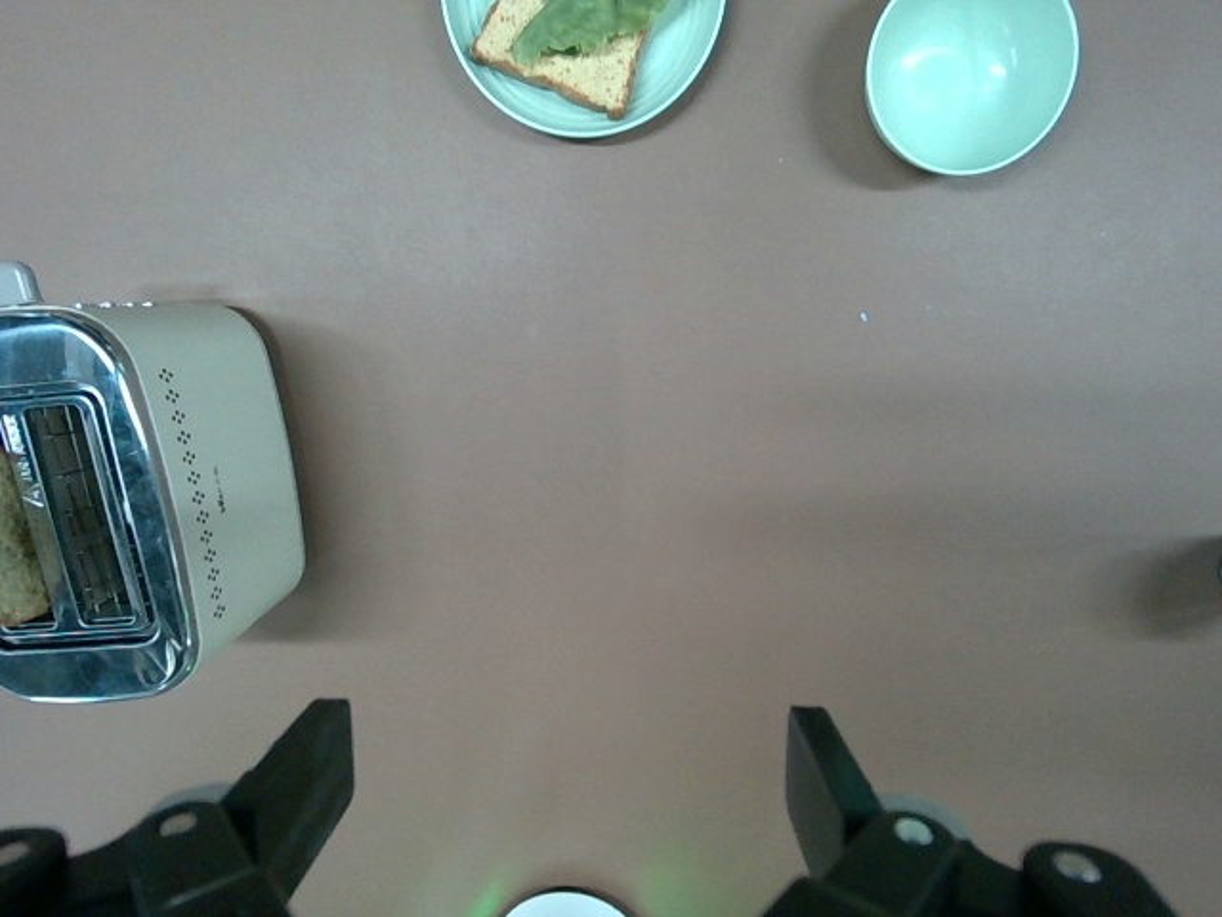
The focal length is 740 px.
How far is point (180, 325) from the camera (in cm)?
49.7
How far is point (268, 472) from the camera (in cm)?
56.2
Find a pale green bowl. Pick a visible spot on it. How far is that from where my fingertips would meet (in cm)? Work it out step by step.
Where the fingertips would meet: pixel (570, 747), depth ≈ 16.4 cm
Pale green bowl: pixel (969, 77), depth ≈ 51.7 cm
Forward = object depth - fingertip depth = 51.7 - 16.4 = 35.3 cm
Right of the fingertips ≈ 25.9 cm
Down from the fingertips ≈ -33.7 cm
Total distance = √(forward² + right² + down²) = √(35.3² + 25.9² + (-33.7)²) = 55.3 cm
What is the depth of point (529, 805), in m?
0.685
